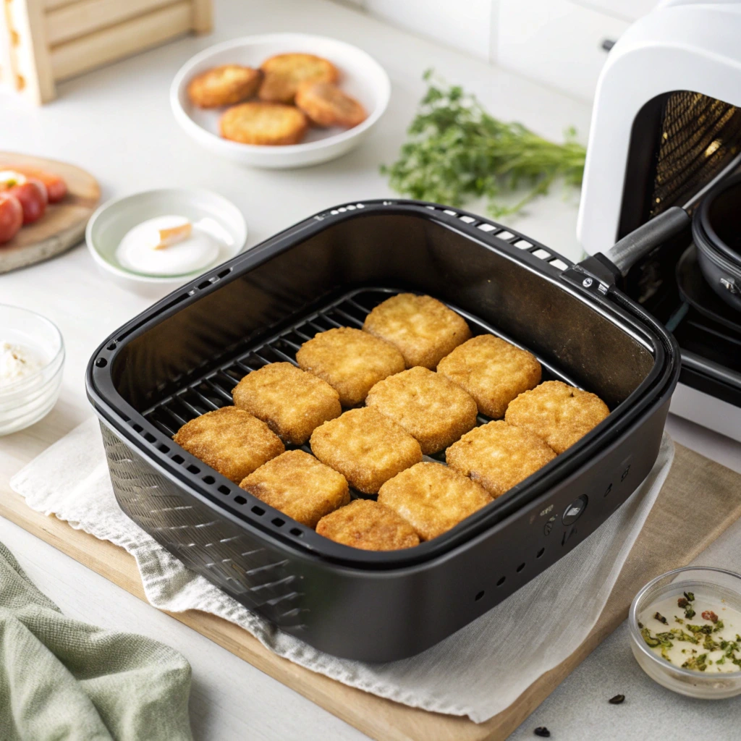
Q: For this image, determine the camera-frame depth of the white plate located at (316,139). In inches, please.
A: 43.8 in
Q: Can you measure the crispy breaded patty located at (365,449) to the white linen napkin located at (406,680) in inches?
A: 4.7 in
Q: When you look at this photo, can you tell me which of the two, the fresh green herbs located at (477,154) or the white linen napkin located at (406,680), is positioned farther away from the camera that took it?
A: the fresh green herbs
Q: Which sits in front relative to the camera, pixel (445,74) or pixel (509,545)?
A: pixel (509,545)
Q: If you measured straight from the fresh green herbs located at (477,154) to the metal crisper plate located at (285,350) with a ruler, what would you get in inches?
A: 9.9 in
